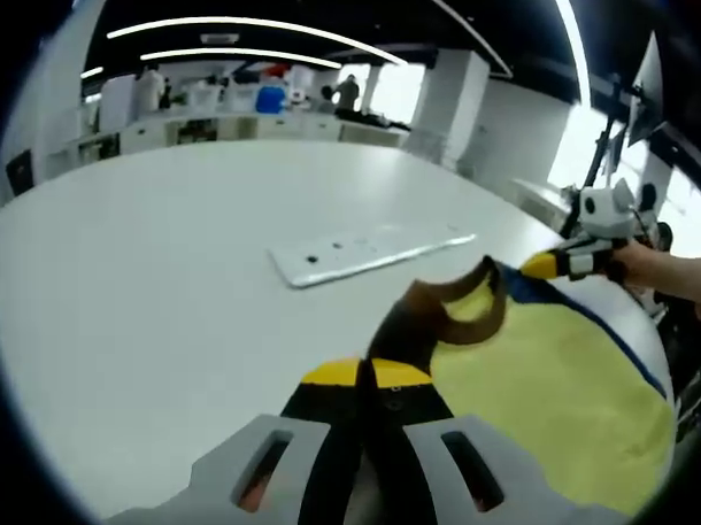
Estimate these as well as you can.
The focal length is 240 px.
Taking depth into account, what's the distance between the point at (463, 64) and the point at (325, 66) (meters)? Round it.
3.81 meters.

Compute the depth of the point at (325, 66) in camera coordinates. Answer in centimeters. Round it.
488 centimeters.

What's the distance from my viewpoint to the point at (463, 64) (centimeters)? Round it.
276 centimeters.

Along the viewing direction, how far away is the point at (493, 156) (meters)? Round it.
3.78 meters.

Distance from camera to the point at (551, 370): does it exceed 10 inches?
No.

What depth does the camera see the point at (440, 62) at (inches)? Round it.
120 inches.

